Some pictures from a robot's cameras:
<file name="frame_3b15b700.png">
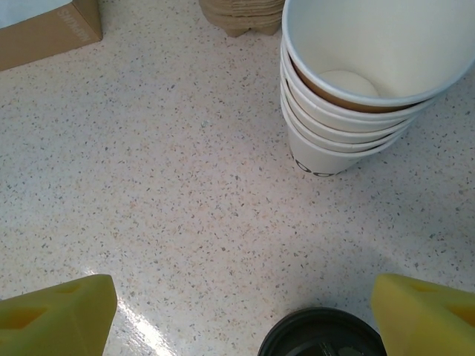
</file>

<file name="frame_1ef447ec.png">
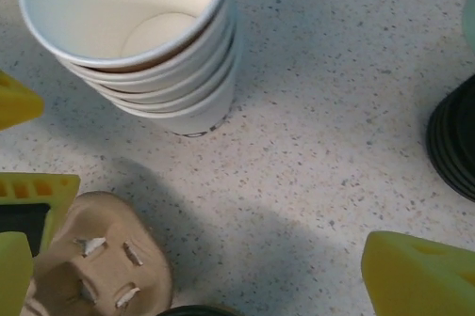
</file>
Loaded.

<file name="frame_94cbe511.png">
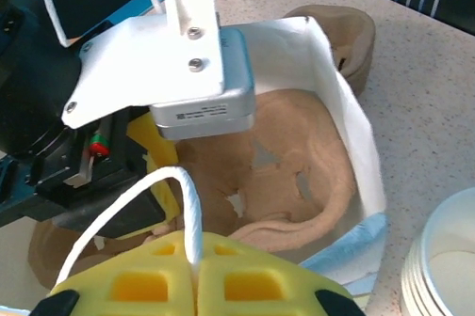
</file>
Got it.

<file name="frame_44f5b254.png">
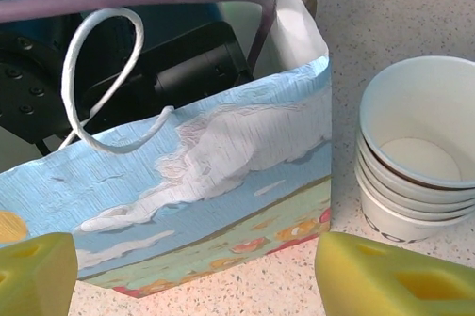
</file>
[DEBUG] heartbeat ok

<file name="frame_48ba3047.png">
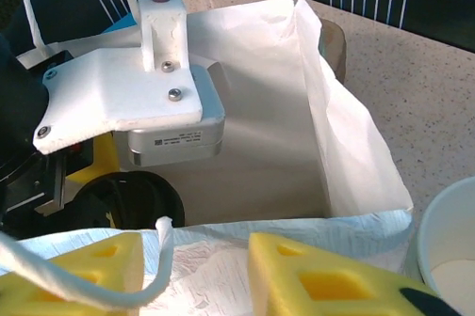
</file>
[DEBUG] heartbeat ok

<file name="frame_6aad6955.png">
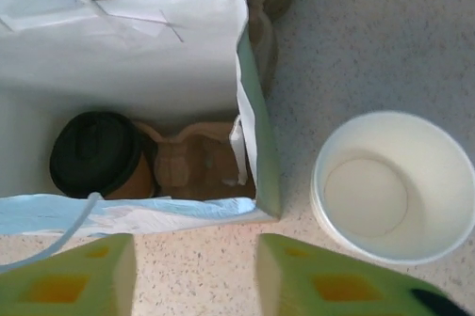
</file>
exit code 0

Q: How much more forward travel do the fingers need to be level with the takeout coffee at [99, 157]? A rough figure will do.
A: 21 cm.
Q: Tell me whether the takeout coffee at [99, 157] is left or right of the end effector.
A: Left.
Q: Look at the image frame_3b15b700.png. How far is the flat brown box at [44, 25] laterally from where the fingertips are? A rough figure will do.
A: 22 cm left.
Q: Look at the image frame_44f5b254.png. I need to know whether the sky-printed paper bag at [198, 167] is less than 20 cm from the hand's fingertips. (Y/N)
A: Y.
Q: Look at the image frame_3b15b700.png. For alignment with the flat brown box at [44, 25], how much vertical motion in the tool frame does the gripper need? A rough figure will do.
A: 9 cm up.
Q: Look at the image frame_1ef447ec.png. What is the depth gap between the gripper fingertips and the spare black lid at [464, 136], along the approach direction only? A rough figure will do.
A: 13 cm.
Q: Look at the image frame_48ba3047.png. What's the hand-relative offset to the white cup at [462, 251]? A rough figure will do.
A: 16 cm right, 10 cm down, 9 cm forward.
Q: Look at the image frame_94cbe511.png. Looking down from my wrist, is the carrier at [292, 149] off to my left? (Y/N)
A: N.
